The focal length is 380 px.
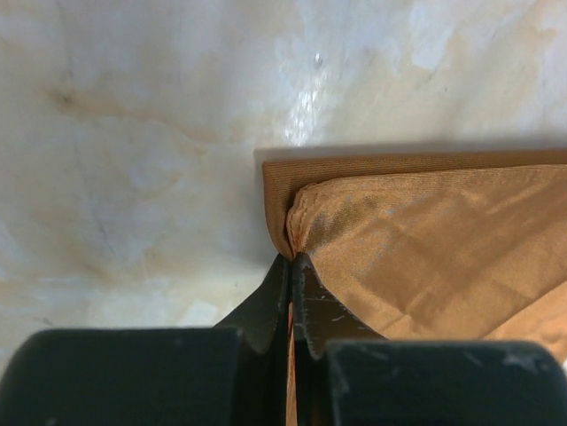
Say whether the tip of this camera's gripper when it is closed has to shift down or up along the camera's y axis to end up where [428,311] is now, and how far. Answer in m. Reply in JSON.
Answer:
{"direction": "down", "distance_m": 0.033}

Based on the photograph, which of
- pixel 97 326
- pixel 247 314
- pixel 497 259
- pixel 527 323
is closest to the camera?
pixel 247 314

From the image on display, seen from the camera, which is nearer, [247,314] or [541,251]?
[247,314]

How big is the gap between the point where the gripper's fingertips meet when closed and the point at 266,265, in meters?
0.011

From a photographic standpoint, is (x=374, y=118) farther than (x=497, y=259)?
No

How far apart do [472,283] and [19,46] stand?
0.689 feet

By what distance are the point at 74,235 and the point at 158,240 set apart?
0.025 m

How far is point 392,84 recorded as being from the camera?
121 mm

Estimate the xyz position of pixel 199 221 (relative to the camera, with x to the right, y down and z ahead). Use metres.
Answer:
(-0.028, 0.003, 0.131)

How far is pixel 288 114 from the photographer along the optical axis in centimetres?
11.8

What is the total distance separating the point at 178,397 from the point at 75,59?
0.094 m

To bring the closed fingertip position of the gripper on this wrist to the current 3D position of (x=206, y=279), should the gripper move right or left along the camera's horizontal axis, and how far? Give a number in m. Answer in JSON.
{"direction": "left", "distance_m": 0.033}

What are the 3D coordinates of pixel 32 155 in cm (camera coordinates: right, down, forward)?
(-6.9, -1.6, 10.5)

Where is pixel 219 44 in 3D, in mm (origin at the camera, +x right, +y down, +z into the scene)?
(-17, -45, 101)

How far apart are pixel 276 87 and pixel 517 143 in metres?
0.103

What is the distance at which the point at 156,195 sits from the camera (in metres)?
0.122

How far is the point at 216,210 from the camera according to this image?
131mm

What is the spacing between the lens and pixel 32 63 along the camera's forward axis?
9.3 cm

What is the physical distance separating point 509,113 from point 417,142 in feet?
0.126

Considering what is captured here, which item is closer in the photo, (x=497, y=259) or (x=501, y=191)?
(x=501, y=191)

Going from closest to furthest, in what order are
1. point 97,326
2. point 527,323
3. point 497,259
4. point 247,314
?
point 247,314 → point 97,326 → point 497,259 → point 527,323

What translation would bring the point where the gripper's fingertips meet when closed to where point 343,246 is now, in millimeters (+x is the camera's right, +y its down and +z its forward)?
(21, -6, 5)

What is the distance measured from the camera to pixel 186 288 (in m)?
0.147

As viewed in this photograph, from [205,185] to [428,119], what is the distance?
0.261ft

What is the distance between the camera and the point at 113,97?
0.335 ft

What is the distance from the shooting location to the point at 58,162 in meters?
0.108

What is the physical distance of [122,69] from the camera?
0.325 ft
